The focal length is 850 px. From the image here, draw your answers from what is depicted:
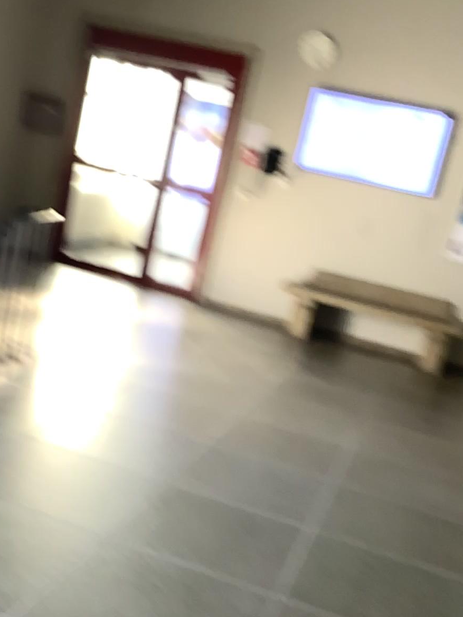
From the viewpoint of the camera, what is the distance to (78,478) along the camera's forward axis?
3.60m

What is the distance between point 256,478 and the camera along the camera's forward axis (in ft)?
13.4

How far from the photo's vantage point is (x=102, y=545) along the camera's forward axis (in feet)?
9.98

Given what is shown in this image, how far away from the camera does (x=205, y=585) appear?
9.59 ft

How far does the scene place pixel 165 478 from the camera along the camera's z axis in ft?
12.6

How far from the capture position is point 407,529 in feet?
12.7

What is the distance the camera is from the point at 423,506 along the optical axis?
4248 millimetres

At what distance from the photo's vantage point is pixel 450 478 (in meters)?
4.79

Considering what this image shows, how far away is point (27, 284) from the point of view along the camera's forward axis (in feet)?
15.4
